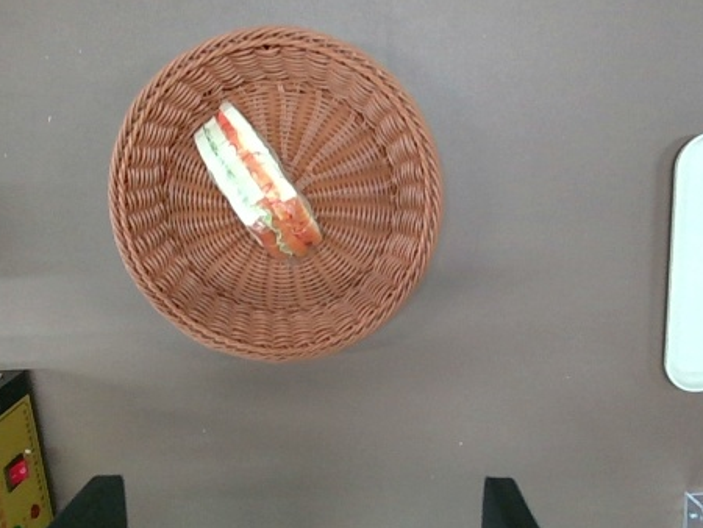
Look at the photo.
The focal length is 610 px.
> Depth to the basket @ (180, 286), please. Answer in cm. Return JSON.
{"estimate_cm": 57.5}
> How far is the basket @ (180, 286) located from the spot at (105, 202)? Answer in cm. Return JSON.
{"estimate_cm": 11.4}
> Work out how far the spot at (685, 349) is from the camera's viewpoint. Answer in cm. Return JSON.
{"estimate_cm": 62.8}
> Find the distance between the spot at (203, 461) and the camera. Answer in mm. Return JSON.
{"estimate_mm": 647}
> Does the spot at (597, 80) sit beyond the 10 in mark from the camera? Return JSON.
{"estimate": true}
